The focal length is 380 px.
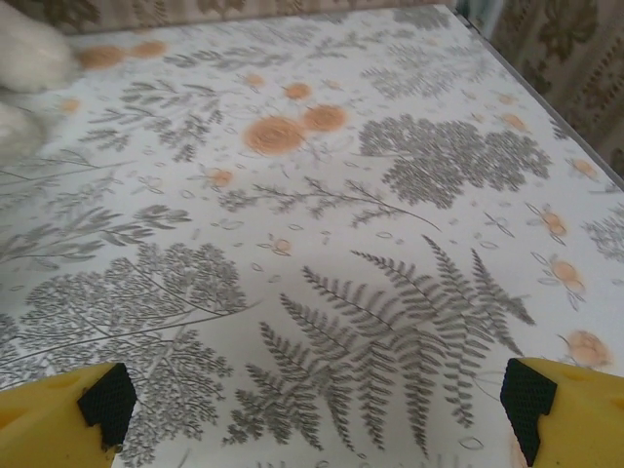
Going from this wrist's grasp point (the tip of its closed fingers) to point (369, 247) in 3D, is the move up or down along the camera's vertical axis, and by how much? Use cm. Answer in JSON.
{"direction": "up", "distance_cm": 2.8}

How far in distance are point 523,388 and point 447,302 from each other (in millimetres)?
112

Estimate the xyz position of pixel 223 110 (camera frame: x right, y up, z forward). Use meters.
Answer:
(-0.068, 0.091, 0.282)

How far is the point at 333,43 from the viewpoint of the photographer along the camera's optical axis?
345 mm

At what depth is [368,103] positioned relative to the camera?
29.3 cm

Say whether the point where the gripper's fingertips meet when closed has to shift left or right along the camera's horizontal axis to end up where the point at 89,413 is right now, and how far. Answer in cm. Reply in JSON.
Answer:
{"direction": "left", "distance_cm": 4.7}

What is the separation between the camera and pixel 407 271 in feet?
0.676

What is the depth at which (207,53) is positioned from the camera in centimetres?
32.8

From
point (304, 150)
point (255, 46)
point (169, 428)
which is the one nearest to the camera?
point (169, 428)

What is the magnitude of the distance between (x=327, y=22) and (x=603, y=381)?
377 mm

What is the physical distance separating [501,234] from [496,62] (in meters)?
0.195

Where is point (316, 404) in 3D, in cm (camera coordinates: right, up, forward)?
(0.1, -7.4, 16.5)

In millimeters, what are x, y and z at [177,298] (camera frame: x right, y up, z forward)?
(-69, -33, 193)

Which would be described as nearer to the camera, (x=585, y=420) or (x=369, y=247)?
(x=585, y=420)

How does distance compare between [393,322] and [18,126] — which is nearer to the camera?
[393,322]

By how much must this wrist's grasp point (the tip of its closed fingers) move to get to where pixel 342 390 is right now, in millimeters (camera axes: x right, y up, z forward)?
(11, -34, 76)

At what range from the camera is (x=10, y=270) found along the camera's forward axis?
0.652ft

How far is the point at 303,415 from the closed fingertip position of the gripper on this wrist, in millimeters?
82

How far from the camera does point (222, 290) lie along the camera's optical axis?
19.6 cm

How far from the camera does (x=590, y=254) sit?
0.216 meters

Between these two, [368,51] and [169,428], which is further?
[368,51]

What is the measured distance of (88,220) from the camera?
8.63 inches

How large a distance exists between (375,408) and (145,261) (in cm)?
13.8

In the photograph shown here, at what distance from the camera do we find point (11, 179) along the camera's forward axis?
0.236 metres

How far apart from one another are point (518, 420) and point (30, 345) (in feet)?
0.660

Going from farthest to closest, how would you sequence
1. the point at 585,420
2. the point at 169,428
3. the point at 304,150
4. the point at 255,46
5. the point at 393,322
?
the point at 255,46
the point at 304,150
the point at 393,322
the point at 169,428
the point at 585,420

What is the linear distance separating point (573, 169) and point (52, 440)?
0.305m
